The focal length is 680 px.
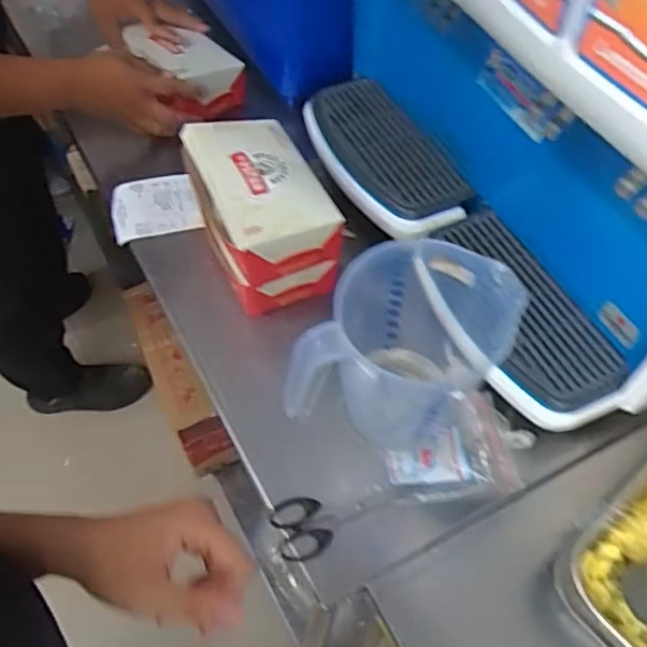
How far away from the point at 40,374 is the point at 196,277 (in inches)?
37.36

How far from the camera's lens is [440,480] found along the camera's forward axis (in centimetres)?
67.7

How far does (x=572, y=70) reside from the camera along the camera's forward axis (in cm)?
44.2

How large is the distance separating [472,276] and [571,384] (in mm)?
144

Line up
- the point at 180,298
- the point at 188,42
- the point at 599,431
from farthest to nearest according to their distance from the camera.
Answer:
the point at 188,42
the point at 180,298
the point at 599,431

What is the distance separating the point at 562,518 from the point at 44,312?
1360mm

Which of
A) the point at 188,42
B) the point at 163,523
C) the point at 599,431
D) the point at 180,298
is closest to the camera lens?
the point at 163,523

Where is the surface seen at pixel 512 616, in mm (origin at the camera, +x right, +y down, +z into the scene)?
(185, 287, 665)

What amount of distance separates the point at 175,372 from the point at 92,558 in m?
0.958

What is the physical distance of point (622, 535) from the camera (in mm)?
615

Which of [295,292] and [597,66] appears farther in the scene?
[295,292]

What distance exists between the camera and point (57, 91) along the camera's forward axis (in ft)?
2.838

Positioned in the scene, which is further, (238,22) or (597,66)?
(238,22)

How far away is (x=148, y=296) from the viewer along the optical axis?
1.418 meters

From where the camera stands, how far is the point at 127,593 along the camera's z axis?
375 mm

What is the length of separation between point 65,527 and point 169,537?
71mm

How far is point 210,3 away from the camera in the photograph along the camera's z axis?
1095 mm

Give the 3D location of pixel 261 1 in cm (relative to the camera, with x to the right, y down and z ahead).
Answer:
(-9.1, -47.5, 100.3)

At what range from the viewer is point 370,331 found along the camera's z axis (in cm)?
72.4

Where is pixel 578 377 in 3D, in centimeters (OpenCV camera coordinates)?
(24.5, 5.2, 65.3)

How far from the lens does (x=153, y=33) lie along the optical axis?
962mm

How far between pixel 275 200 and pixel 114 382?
1.088 metres

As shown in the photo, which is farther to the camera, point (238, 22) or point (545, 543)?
point (238, 22)
